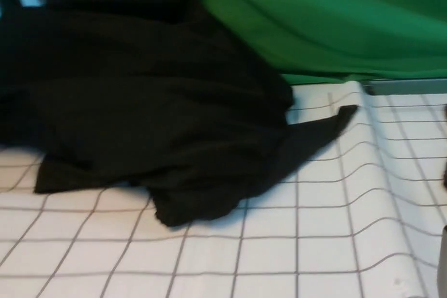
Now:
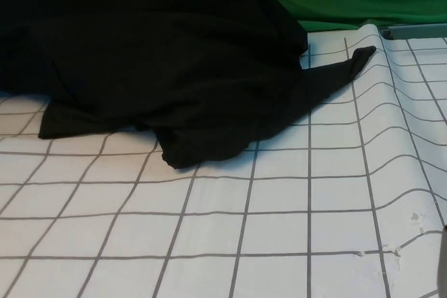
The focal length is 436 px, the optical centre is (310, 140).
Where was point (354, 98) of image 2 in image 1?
[339, 155]
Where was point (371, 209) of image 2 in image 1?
[356, 271]
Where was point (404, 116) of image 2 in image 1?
[386, 176]
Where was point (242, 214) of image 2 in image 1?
[232, 275]
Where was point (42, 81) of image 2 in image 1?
[39, 138]
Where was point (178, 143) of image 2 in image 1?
[171, 203]
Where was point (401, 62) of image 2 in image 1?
[383, 119]
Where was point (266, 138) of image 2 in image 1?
[255, 195]
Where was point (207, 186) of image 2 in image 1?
[198, 246]
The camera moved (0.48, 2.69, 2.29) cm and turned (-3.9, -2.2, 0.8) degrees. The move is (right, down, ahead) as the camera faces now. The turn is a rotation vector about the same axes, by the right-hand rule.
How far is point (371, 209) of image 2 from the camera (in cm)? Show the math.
In image 1: (356, 271)
Lens distortion: small
Corrected for the turn = (356, 271) rotated by (3.9, 2.2, -0.8) degrees = (374, 239)
Shift in y = 239 − 209 = 30 px
Pixels from centre = 239 − 140 = 99 px
Depth = (focal length × move down − pixels from centre × move ahead) / shift = (436 × 2.69 − 99 × 2.29) / 30 = (1172.84 − 226.71) / 30 = 946.13 / 30 = 31.5 cm
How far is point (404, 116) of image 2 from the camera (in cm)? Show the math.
In image 1: (386, 176)
Lens distortion: small
Corrected for the turn = (386, 176) rotated by (3.9, 2.2, -0.8) degrees = (403, 145)
Shift in y = 145 − 116 = 29 px
Pixels from centre = 145 − 140 = 5 px
Depth = (focal length × move down − pixels from centre × move ahead) / shift = (436 × 2.69 − 5 × 2.29) / 29 = (1172.84 − 11.45) / 29 = 1161.39 / 29 = 40.0 cm
